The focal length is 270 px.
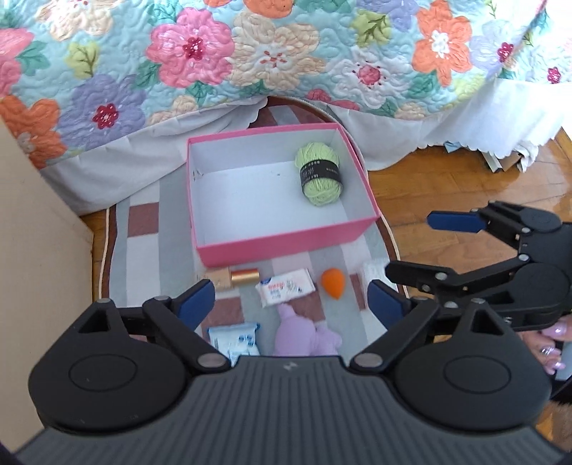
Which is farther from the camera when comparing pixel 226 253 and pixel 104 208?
pixel 104 208

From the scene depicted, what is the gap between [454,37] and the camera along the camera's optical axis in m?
0.34

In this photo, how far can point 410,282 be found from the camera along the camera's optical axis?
0.17 m

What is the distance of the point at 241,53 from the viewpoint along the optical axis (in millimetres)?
349

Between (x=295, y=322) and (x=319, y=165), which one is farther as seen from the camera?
(x=319, y=165)

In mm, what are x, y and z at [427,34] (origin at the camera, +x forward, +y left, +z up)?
(328, -239, 321)

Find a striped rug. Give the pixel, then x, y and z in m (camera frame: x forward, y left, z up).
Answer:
(143, 229), at (0.453, 0.275, -0.015)

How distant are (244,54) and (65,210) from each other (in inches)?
15.33

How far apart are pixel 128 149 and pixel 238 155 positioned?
0.22m

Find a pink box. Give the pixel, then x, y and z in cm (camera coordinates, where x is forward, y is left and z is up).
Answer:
[286, 240], at (39.4, 0.3, -2.8)

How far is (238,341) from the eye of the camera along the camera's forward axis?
368 millimetres

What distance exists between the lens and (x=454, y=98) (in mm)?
404

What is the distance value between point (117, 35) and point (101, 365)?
1.466ft

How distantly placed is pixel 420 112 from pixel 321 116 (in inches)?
7.88

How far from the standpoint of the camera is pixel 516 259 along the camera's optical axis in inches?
4.98

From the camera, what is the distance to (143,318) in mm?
82

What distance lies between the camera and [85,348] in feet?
0.17

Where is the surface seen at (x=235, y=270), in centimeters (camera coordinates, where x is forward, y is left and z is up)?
(44.3, 8.9, -8.3)

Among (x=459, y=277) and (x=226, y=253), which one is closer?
(x=459, y=277)
